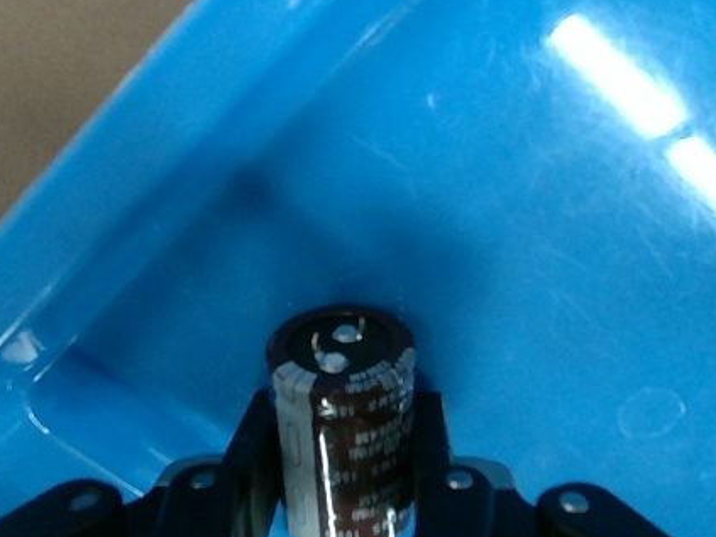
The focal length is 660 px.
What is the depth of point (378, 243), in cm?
13.9
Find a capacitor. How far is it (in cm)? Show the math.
Location: (342, 361)
Edges: (280, 433), (410, 433)
Size in pixels = 410 - 280 = 130 px
Real size ≈ 2.7 cm
Depth = focal length × real size / size in pixels = 660 × 2.7 / 130 = 13.7 cm
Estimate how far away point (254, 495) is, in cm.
12.5
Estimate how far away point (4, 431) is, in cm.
14.3
